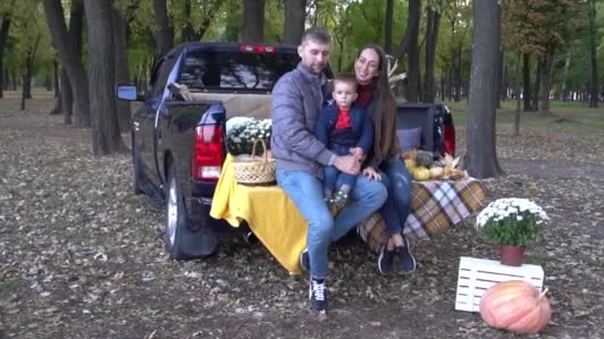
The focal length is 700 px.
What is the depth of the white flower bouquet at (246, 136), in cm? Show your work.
Opposite edges: (225, 136), (271, 136)
Real span: about 33.4 cm
Span in the image = 271 - 225 = 46 px
Distance = focal length * real span / span in the image = 700 * 33.4 / 46 = 508.3 cm
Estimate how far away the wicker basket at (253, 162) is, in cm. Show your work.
Opposite edges: (259, 137), (259, 185)
Real span: about 32.8 cm
Span in the image = 185 - 137 = 48 px
Distance = focal length * real span / span in the image = 700 * 32.8 / 48 = 478.3 cm
